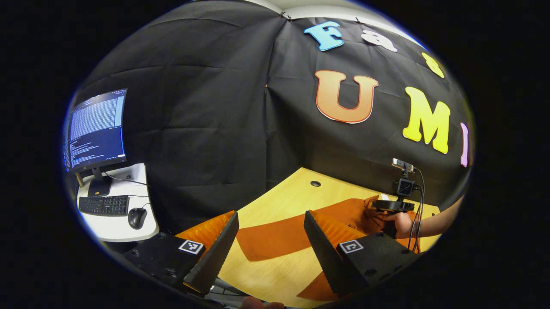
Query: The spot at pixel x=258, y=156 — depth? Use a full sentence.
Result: In camera coordinates, the spot at pixel x=258, y=156 has a depth of 79.7 centimetres.
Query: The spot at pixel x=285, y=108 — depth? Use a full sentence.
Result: In camera coordinates, the spot at pixel x=285, y=108 has a depth of 71.9 centimetres.
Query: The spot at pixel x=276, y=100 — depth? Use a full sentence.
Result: In camera coordinates, the spot at pixel x=276, y=100 has a depth of 72.8 centimetres.
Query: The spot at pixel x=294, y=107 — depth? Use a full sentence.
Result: In camera coordinates, the spot at pixel x=294, y=107 has a depth of 68.5 centimetres.
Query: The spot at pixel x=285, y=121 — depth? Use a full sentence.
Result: In camera coordinates, the spot at pixel x=285, y=121 has a depth of 75.6 centimetres.
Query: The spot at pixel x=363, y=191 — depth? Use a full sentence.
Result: In camera coordinates, the spot at pixel x=363, y=191 has a depth of 58.7 centimetres.
